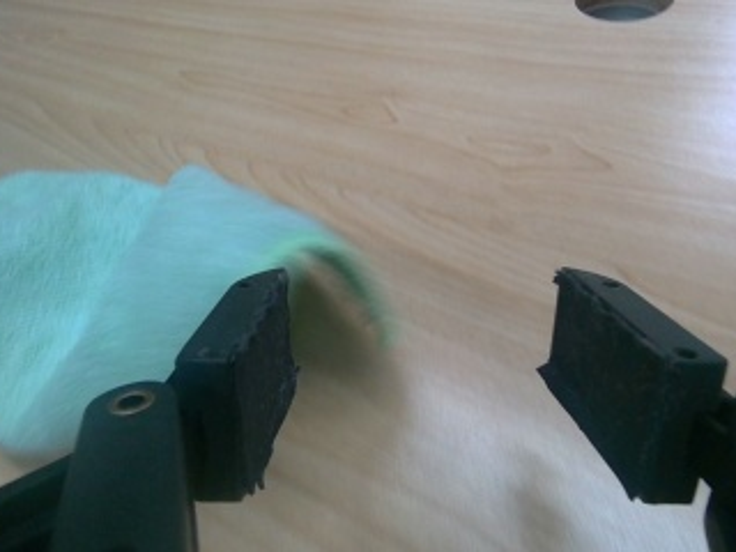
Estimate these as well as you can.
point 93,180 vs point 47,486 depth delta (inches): 6.3
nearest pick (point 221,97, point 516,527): point 516,527
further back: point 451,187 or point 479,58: point 479,58
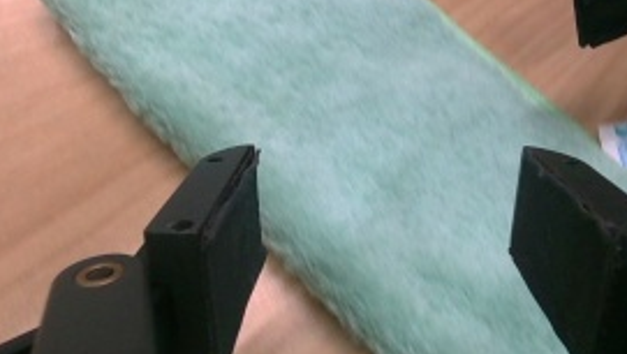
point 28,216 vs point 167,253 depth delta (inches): 3.3
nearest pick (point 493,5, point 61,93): point 61,93
